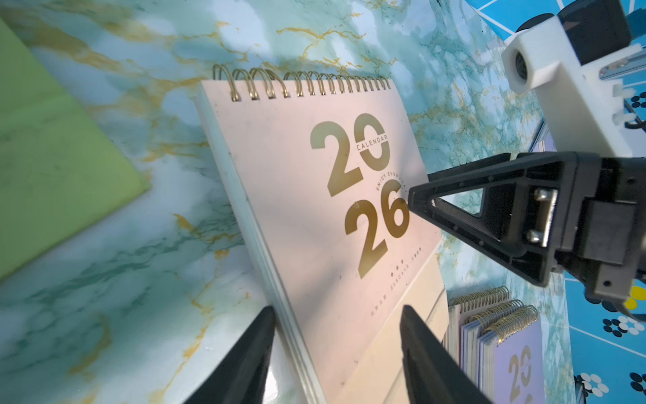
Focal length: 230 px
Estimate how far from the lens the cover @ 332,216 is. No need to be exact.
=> About 122 mm.
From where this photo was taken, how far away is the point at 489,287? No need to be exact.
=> It's about 299 mm away.
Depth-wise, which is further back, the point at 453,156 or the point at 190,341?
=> The point at 453,156 sits farther back.
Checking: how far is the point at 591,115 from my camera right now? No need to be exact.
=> Maybe 124 mm.
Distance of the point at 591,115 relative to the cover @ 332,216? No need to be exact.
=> Close to 152 mm.
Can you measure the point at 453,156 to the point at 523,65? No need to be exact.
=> The distance is about 125 mm.
